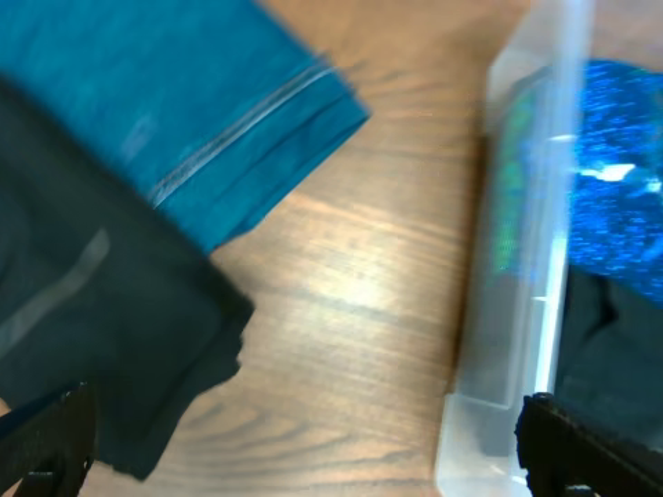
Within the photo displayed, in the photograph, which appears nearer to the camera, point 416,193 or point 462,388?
point 462,388

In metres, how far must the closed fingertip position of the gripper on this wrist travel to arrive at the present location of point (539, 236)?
0.167

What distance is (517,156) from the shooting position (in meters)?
0.308

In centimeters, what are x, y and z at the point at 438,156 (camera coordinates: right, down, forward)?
(8.4, -7.3, 35.9)

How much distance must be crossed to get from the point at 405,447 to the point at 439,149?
0.744 feet

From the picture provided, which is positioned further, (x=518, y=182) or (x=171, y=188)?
(x=518, y=182)

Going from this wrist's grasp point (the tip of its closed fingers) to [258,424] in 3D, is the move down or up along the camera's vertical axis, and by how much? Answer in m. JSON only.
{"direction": "down", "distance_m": 0.090}

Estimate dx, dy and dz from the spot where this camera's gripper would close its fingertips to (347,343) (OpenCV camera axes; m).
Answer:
(0.017, 0.035, 0.233)

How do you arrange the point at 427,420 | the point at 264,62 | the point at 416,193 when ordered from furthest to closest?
the point at 416,193 > the point at 427,420 > the point at 264,62

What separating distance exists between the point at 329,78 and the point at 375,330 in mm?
184

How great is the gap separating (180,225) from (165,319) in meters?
0.061

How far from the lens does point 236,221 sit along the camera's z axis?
29.5cm

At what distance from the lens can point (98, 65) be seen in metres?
0.281

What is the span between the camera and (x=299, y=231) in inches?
13.21

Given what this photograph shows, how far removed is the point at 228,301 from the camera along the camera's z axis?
281mm

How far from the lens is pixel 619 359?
0.927 ft

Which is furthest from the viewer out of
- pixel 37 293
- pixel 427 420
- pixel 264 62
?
pixel 427 420

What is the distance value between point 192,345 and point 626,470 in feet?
0.777

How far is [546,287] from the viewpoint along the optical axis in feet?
0.700

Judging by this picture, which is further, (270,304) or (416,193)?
(416,193)

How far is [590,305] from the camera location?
0.288 m

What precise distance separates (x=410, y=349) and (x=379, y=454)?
7.7cm

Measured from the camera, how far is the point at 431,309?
0.339 m

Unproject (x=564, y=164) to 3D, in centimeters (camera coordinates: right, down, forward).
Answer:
(11.5, -4.1, 22.5)

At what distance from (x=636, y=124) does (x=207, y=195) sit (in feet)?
0.962

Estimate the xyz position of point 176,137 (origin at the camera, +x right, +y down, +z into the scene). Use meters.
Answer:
(-0.100, -0.072, 0.285)

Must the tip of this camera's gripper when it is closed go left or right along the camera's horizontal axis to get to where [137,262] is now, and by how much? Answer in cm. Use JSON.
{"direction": "left", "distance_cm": 11.0}
